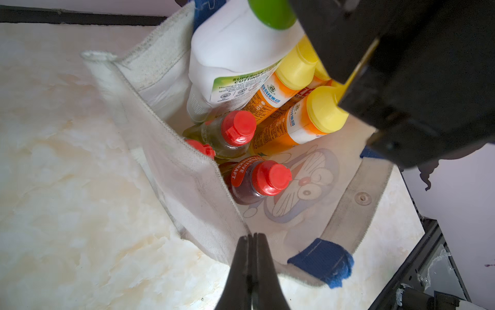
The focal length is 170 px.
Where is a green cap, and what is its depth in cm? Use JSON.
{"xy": [274, 12], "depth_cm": 8.9}
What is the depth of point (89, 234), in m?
0.242
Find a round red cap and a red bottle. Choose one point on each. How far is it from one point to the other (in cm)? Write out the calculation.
Round red cap: at (239, 121), depth ≈ 16.4 cm
Red bottle: at (260, 178), depth ≈ 15.7 cm
Gap across the image ≈ 5.3 cm
Depth gap = 16.4 − 15.7 = 0.7 cm
Straight-line distance = √(gap across the image² + depth gap²) = √(5.3² + 0.7²) = 5.3 cm
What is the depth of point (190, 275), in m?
0.280
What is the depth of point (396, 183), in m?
0.564
